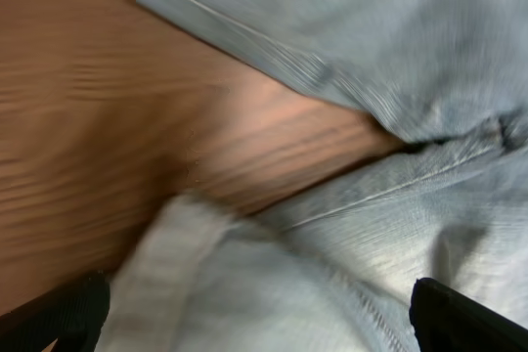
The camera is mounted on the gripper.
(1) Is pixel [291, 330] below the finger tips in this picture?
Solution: Yes.
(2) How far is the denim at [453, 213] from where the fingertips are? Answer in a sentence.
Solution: That's about 19.0 centimeters.
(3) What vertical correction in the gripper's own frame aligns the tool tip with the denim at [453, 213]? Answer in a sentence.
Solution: The gripper should go 5.1 centimeters down.
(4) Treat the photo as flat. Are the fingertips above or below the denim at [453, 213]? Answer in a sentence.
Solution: In the photo, the fingertips are below the denim at [453, 213].
